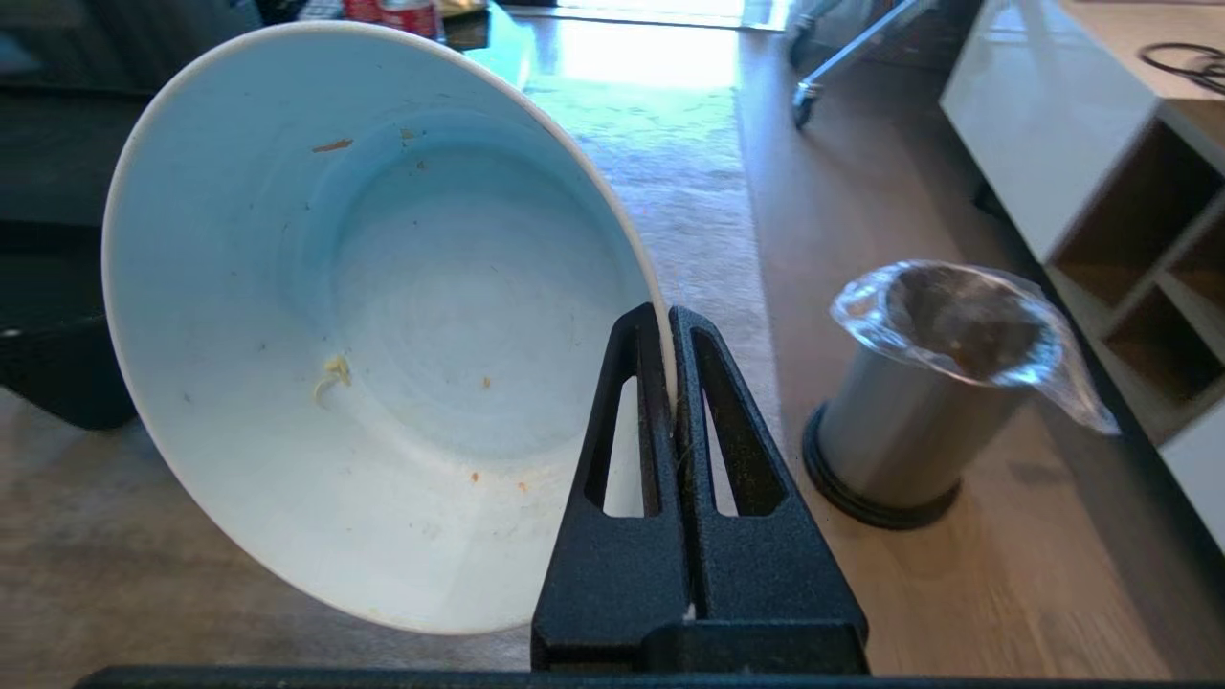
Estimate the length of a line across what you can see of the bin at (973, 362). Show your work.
Actual size ≈ 36.5 cm
Edge pixels: (811, 438), (1065, 320)
Size in the image = √((1065 − 811)² + (438 − 320)²) = 280 px
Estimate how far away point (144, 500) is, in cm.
85.2
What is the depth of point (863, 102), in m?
1.75
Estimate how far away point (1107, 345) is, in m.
0.93
